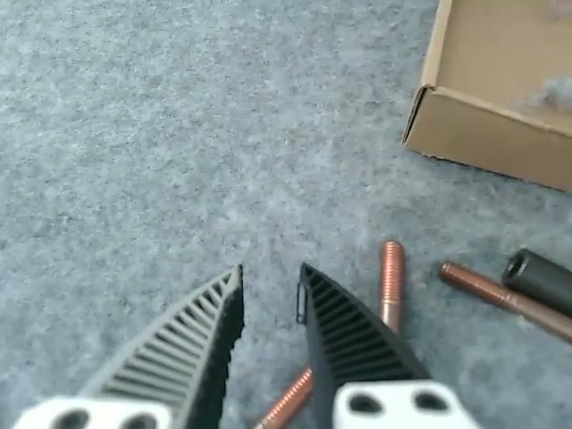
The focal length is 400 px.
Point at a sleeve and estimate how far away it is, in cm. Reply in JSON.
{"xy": [541, 278], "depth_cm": 15.6}
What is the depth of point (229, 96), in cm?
21.2
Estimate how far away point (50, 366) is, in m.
0.17
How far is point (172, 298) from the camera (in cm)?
17.3
